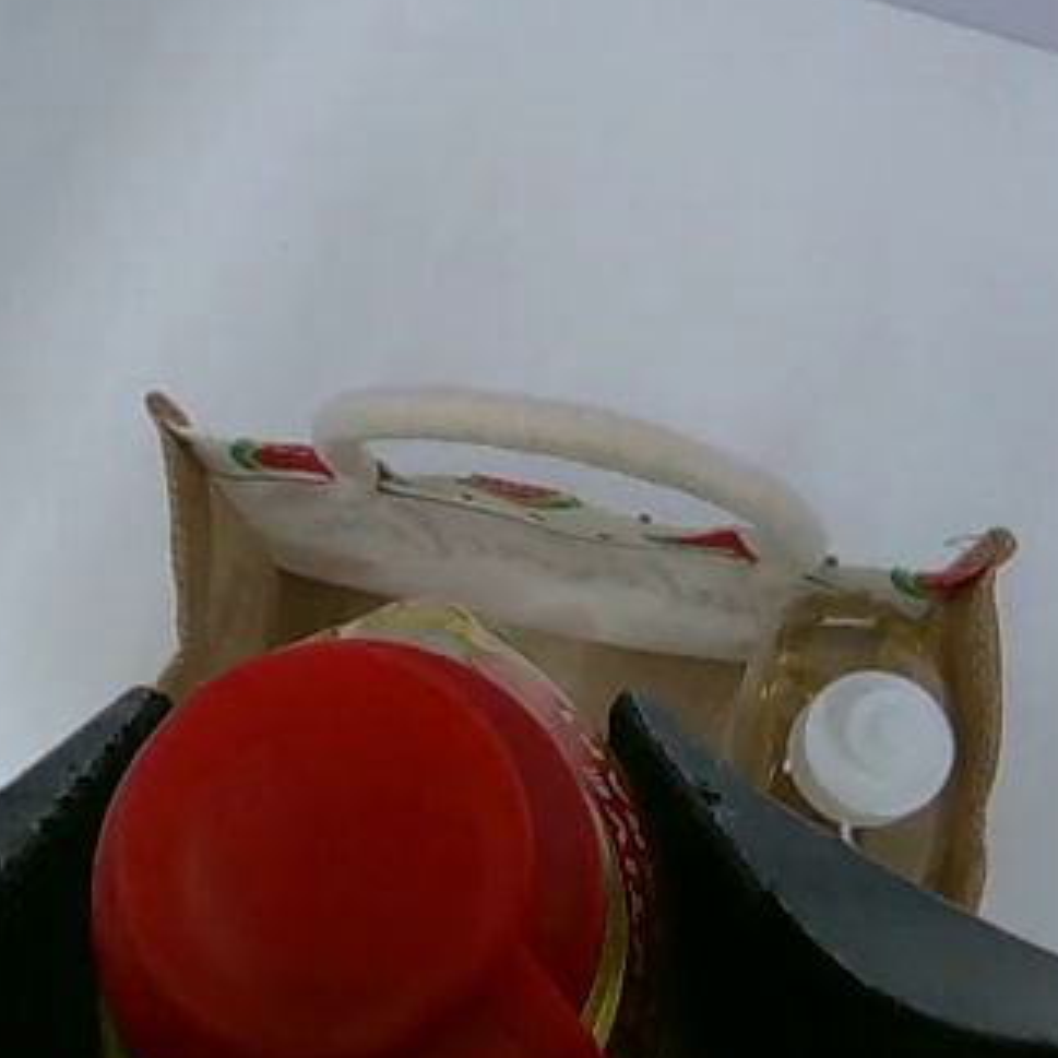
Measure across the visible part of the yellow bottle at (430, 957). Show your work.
True size ≈ 4.1 cm
Edge pixels: (103, 977), (646, 945)
Size in the image = √((646 - 103)² + (977 - 945)²) = 544 px
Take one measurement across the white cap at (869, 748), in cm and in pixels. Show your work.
True size ≈ 3.1 cm
Edge pixels: (817, 696), (926, 804)
Size in the image = √((926 - 817)² + (804 - 696)²) = 153 px
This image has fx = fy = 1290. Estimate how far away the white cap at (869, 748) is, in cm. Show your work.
Depth = focal length × true size / size in the image = 1290 × 3.1 / 153 = 26.1 cm
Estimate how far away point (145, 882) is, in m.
0.086
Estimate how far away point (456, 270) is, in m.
0.512
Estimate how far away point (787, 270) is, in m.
0.500
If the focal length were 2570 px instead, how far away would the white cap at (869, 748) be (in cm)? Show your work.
Depth = focal length × true size / size in the image = 2570 × 3.1 / 153 = 52.1 cm
